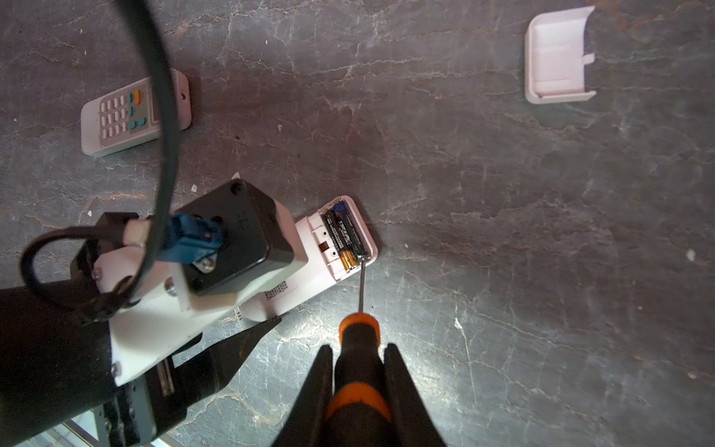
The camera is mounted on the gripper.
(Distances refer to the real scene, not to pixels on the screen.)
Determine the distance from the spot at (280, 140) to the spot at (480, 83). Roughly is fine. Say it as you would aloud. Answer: Seventeen centimetres.
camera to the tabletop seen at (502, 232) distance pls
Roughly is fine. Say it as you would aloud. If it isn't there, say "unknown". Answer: Eighteen centimetres.
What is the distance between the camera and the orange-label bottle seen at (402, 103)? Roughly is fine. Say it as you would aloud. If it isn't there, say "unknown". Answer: unknown
